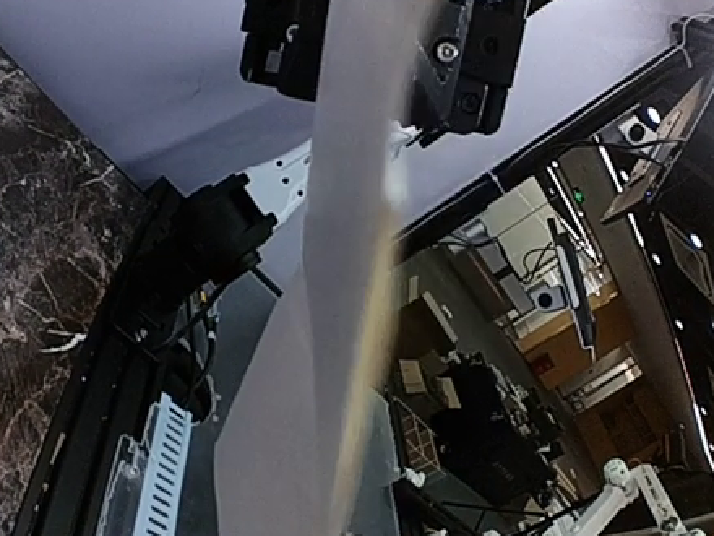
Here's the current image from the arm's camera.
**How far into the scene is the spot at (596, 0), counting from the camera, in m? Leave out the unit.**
0.639

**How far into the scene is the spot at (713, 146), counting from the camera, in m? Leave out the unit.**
3.580

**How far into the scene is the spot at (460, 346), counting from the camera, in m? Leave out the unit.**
3.938

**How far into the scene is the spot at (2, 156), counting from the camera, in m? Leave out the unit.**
0.447

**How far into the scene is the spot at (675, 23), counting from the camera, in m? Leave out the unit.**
0.657

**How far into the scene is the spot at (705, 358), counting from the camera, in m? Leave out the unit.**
4.892

